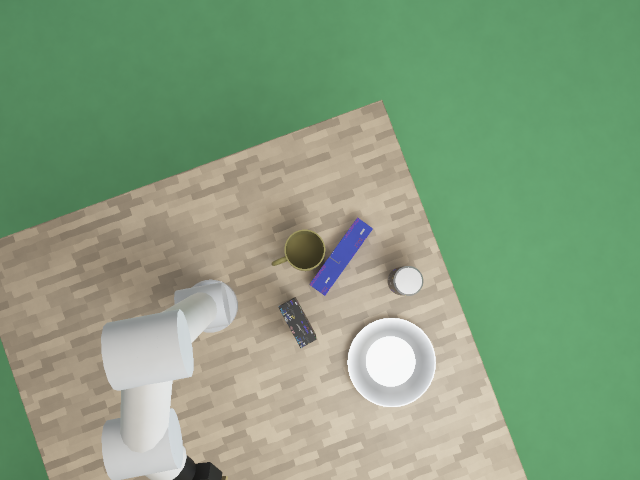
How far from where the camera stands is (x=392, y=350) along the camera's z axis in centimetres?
163.3

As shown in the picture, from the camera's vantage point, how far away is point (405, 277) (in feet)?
5.007

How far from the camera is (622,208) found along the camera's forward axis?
2612 mm

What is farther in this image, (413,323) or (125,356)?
(413,323)

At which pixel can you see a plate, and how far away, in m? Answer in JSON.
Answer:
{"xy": [391, 362], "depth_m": 1.631}

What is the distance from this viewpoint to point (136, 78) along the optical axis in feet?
8.558

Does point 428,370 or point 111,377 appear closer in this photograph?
point 111,377

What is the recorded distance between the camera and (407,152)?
2610 millimetres

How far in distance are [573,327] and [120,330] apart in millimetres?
2060

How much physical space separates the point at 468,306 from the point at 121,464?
69.31 inches

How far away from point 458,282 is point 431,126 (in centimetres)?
59.2

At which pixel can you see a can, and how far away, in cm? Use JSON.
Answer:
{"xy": [405, 281], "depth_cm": 152.6}

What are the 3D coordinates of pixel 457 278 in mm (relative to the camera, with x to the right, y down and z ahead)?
(509, 143, 2583)

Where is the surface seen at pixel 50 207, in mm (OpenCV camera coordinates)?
(-994, -120, 2571)

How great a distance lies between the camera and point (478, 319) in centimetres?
257.4

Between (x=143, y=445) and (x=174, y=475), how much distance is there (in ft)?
0.355

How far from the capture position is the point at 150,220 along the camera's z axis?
5.399 feet

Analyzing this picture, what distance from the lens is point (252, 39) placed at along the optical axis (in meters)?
2.627
